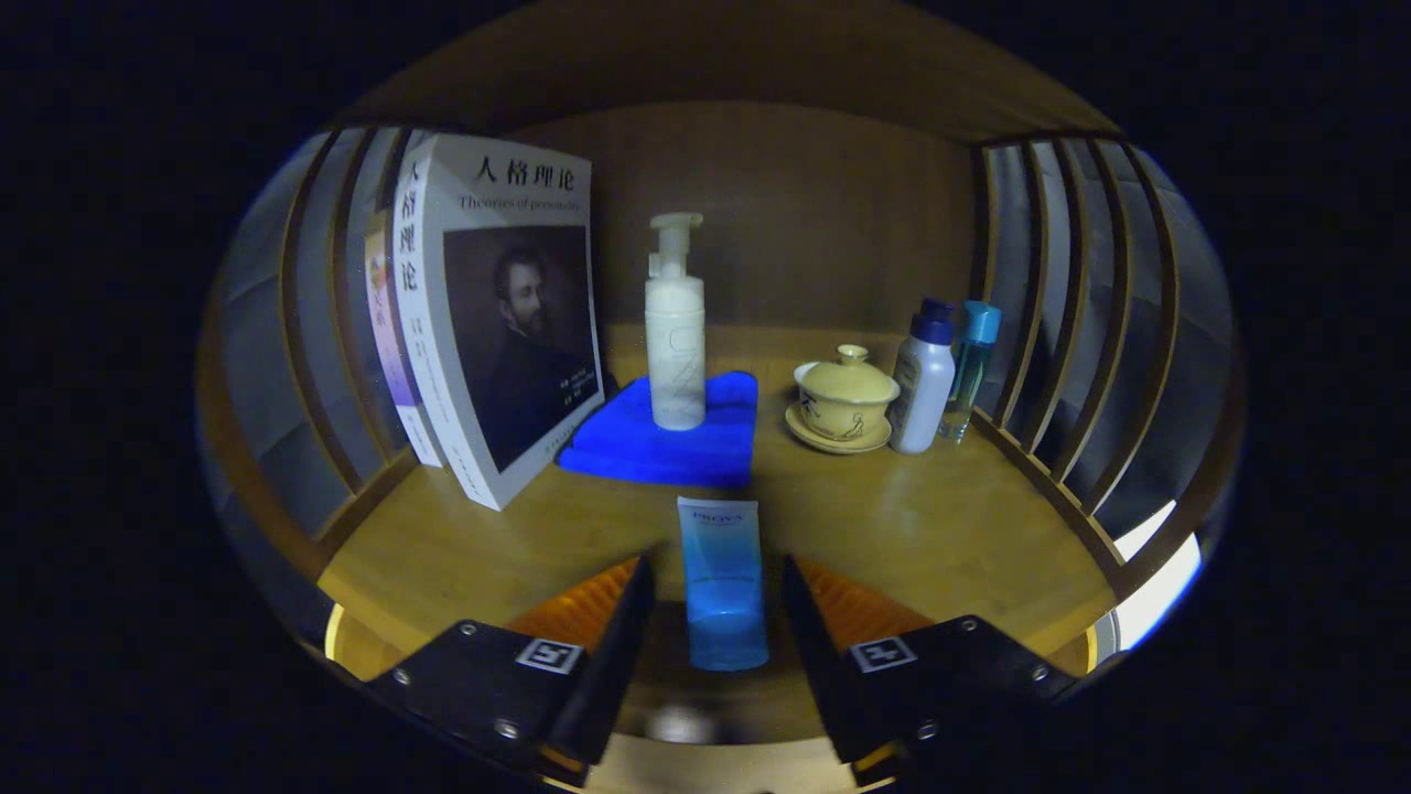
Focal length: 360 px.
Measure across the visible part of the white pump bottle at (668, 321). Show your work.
Real size ≈ 4.0 cm
Edge pixels: (645, 321), (703, 321)
Size in the image = 703 − 645 = 58 px
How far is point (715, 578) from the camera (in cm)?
13.1
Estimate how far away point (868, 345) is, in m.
0.34
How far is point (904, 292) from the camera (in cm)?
31.3
